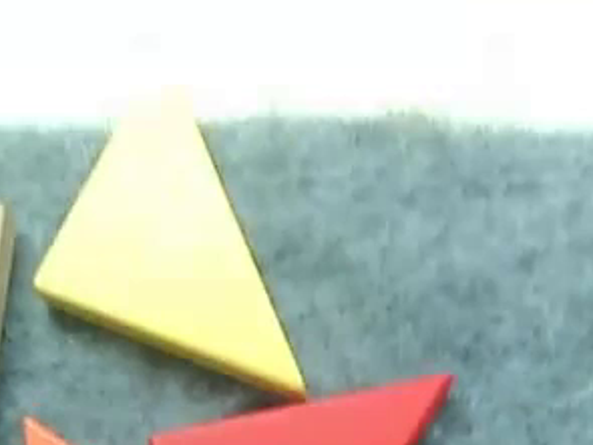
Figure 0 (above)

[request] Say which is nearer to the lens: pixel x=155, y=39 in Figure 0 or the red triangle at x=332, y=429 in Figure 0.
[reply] The red triangle at x=332, y=429 in Figure 0
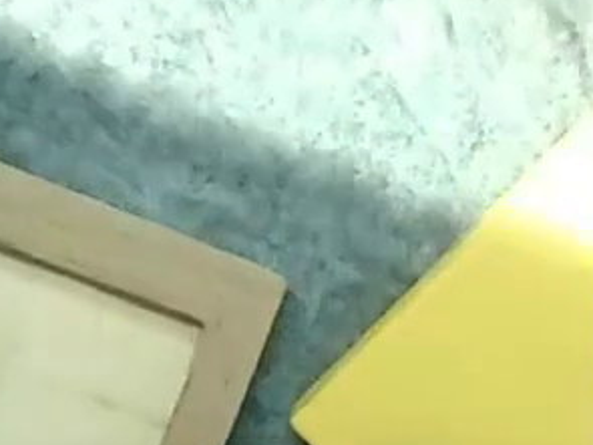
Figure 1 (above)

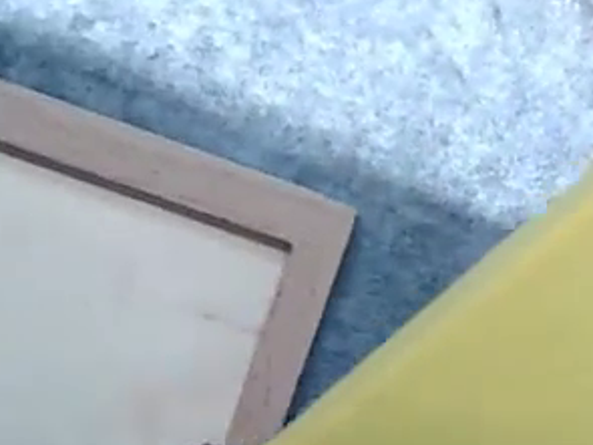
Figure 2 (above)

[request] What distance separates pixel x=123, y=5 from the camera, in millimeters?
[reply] 166 mm
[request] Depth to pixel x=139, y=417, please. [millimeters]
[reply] 175 mm
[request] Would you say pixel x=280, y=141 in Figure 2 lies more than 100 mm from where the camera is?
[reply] Yes
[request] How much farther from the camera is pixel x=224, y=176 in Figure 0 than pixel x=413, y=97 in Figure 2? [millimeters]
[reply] 58 mm
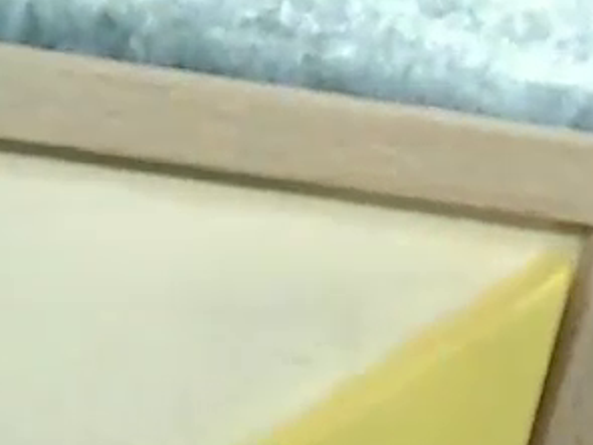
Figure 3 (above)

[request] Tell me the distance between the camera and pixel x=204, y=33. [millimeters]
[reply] 110 mm
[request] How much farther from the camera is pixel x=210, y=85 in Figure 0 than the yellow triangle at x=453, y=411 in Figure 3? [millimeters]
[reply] 124 mm
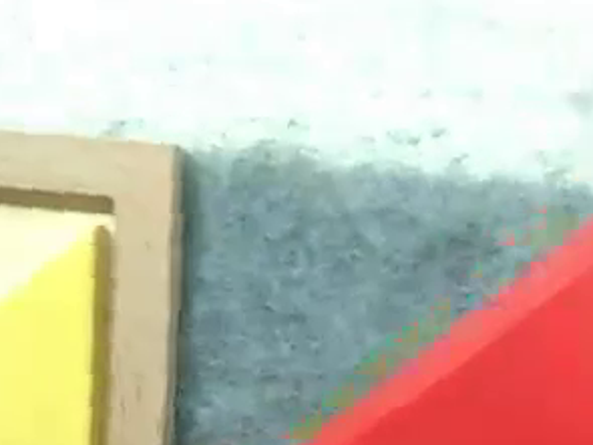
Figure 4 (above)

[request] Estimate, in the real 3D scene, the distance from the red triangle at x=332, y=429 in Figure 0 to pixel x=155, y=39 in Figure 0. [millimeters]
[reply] 114 mm
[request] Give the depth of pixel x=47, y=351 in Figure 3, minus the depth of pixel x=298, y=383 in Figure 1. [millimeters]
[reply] -23 mm
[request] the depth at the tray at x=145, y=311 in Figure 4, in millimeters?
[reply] 146 mm
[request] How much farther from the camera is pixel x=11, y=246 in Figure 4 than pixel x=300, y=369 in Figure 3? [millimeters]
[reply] 34 mm
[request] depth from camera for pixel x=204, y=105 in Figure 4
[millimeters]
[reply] 151 mm
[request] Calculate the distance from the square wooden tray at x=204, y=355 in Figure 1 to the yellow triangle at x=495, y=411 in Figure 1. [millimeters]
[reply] 45 mm
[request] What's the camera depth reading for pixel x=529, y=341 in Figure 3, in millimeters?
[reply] 109 mm
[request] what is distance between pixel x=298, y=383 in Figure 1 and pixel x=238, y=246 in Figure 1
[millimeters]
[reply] 24 mm
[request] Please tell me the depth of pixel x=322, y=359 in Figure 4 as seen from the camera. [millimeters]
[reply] 152 mm
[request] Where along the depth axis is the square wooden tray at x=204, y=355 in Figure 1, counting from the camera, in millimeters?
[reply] 135 mm
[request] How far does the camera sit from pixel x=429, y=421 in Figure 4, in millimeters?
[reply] 105 mm
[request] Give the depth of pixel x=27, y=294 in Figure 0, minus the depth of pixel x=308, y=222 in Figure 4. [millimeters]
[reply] 61 mm
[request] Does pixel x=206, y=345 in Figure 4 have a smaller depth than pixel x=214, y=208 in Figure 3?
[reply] No
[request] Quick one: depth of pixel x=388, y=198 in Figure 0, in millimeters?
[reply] 220 mm
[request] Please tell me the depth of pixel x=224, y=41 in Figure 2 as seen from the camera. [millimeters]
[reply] 166 mm
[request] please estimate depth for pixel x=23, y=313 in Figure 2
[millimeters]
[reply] 175 mm
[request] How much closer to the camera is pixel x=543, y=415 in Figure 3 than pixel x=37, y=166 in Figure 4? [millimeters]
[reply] 31 mm
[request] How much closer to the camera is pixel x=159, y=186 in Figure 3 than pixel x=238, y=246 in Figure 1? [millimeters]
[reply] 28 mm
